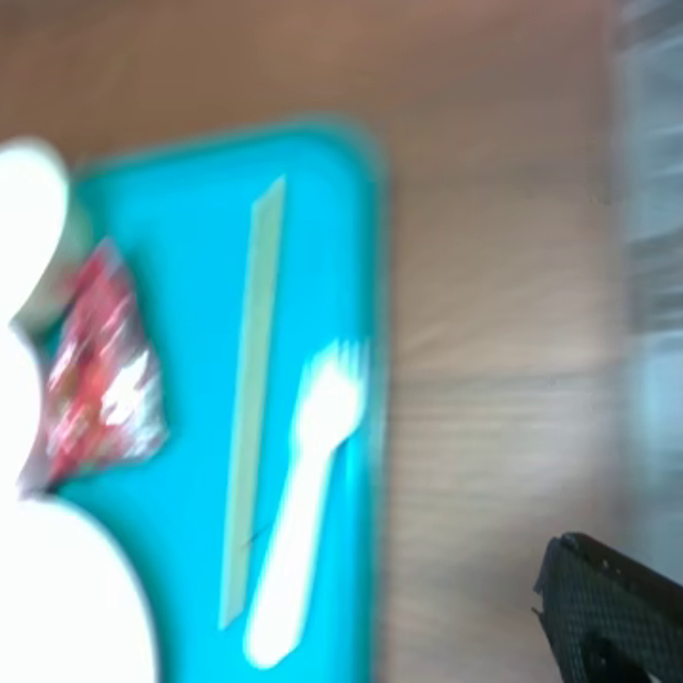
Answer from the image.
Which direction would be a mistaken instruction for sliding from the fork @ (331, 397) over to the red wrapper @ (103, 382) in this image, left or right? right
Is it wrong to say that the red wrapper @ (103, 382) sits left of the fork @ (331, 397) from the camera's point of view? no
